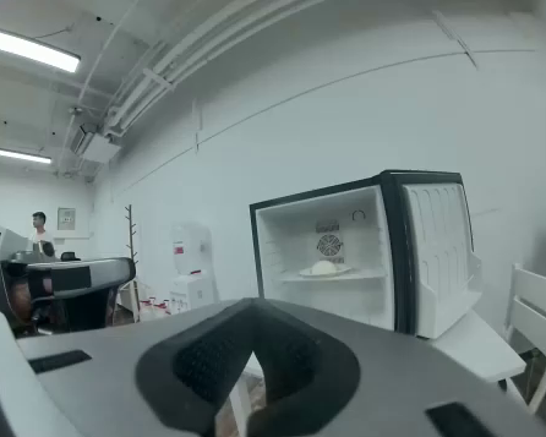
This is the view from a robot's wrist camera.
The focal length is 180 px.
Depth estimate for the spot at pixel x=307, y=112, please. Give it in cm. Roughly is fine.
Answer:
120 cm.
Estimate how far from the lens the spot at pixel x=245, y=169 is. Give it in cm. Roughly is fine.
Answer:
142 cm.
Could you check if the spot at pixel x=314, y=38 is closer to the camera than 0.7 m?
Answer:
No.
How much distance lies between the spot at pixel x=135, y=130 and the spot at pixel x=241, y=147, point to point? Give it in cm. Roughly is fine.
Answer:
243 cm.
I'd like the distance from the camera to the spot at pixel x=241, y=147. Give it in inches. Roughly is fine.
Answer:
57 in.
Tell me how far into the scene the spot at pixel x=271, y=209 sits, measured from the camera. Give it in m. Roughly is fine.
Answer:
0.59 m.
